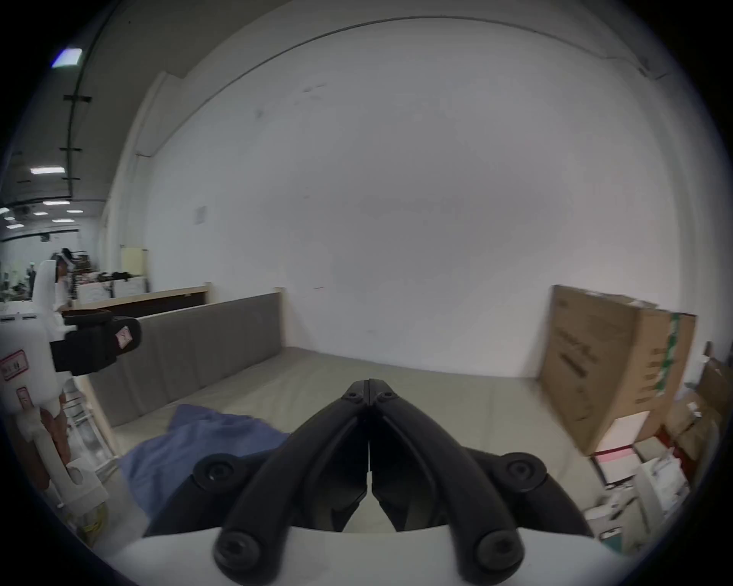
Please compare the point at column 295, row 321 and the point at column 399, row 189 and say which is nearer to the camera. the point at column 399, row 189
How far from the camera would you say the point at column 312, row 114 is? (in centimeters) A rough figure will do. 111 cm
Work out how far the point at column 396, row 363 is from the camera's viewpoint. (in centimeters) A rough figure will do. 112 cm
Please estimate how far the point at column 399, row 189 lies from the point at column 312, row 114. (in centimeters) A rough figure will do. 87 cm
